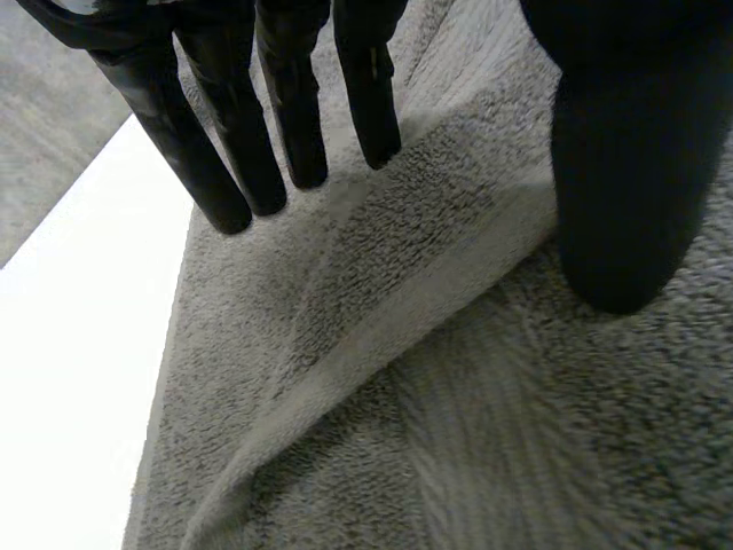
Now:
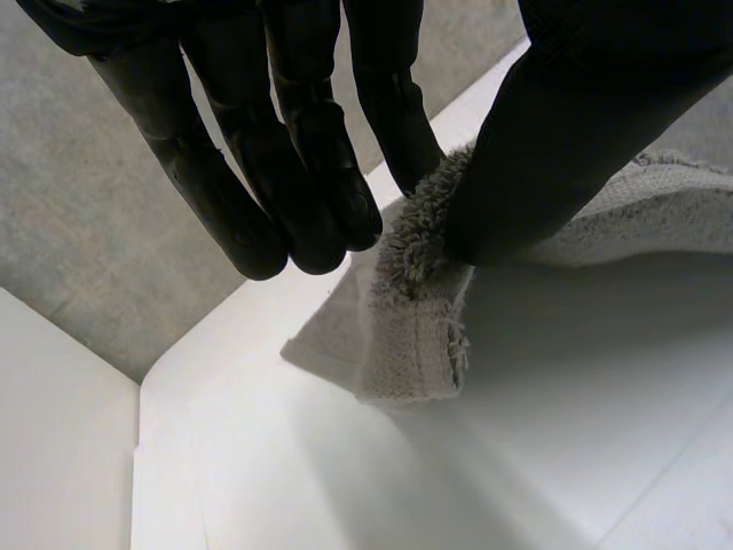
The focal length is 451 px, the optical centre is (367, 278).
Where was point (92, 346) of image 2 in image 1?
out of view
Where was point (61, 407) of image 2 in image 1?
out of view
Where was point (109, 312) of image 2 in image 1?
out of view
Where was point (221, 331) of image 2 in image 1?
out of view
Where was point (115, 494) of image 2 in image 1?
out of view
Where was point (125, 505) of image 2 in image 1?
out of view
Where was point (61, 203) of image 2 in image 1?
out of view
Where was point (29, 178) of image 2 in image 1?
out of view
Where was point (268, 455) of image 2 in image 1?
out of view
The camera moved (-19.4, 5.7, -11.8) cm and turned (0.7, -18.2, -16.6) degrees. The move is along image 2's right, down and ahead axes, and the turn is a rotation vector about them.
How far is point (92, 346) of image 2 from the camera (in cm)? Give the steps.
Match in image 1: out of view, so can't triangulate
Depth ~ 60.9 cm
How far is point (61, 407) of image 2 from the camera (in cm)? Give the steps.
Match in image 1: out of view, so can't triangulate
Depth ~ 45.8 cm
